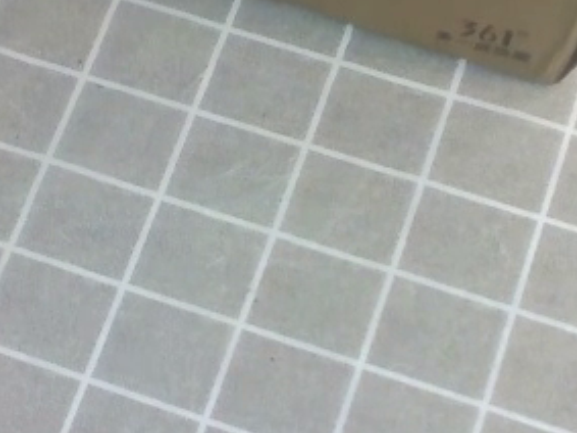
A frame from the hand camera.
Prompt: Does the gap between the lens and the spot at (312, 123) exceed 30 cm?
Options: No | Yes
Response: Yes

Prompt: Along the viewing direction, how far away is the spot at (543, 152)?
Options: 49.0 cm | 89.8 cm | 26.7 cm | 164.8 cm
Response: 49.0 cm

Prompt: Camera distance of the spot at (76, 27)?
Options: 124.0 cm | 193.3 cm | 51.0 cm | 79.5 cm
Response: 51.0 cm

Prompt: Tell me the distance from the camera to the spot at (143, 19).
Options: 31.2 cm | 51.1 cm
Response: 51.1 cm

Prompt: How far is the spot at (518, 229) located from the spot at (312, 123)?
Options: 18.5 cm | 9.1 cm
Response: 9.1 cm

